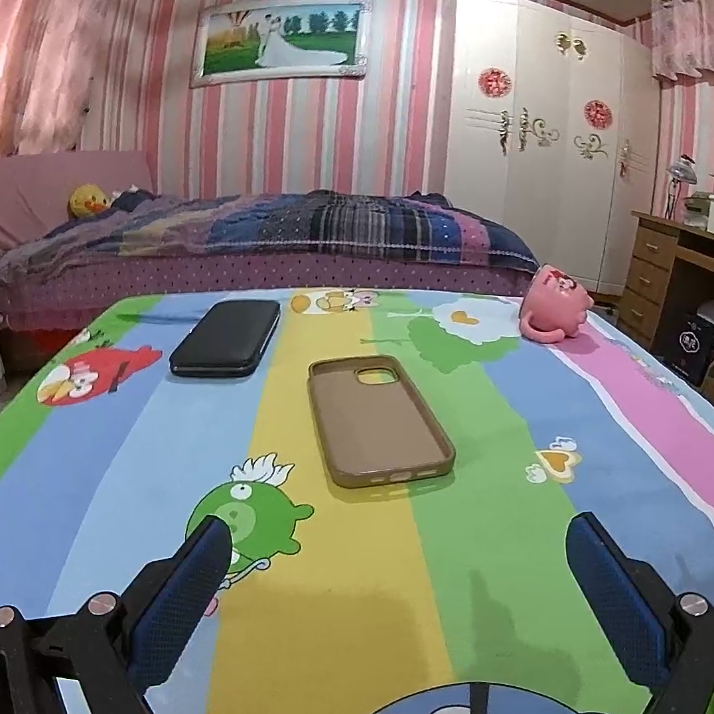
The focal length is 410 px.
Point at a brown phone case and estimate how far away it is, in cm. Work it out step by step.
Pixel: (379, 435)
Endpoints: (316, 429), (429, 410)
Span in the image = sqrt((429 - 316)**2 + (429 - 410)**2) = 115 px
Actual span ~ 7.9 cm
Depth = focal length * actual span / span in the image = 410 * 7.9 / 115 = 28.2 cm
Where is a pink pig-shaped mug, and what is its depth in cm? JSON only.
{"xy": [556, 304], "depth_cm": 43.6}
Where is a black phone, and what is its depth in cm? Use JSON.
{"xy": [228, 340], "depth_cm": 35.4}
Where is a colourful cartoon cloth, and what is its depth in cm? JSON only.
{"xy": [383, 639], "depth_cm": 14.9}
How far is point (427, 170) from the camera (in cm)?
272.0
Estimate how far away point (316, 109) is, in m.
2.40
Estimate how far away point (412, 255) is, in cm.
112.2
